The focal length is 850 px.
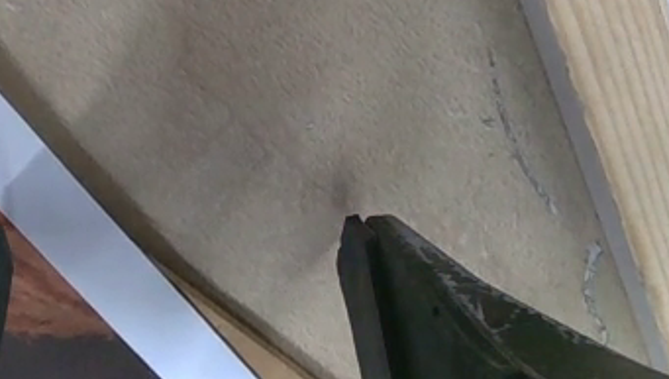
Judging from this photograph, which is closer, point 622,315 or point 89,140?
point 89,140

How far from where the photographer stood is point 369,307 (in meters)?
0.148

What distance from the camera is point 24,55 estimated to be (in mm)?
140

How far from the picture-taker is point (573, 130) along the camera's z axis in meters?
0.146

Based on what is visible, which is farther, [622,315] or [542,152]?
[622,315]

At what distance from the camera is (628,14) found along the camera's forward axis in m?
0.129

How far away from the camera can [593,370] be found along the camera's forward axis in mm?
87

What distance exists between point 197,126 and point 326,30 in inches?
1.15

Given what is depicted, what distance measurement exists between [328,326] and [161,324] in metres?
0.034

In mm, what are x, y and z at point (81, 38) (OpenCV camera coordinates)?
(-44, -26, 140)

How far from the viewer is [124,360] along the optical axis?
0.569ft

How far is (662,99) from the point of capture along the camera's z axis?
0.450 feet

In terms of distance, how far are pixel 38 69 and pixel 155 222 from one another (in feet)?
0.122

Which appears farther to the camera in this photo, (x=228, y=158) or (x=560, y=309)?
(x=560, y=309)

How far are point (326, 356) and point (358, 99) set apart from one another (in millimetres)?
59

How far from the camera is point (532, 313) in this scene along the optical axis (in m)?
0.104

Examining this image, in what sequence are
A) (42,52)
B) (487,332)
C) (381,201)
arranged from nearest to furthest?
(487,332), (42,52), (381,201)

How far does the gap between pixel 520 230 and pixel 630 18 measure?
1.98 inches

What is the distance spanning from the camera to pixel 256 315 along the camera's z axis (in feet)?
0.567

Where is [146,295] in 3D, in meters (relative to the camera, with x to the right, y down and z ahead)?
(-0.037, 0.021, 0.165)

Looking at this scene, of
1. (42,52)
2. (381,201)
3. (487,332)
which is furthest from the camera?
(381,201)

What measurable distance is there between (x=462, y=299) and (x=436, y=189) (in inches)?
2.16

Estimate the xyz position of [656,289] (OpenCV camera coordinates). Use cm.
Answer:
(5.2, 1.6, 14.9)
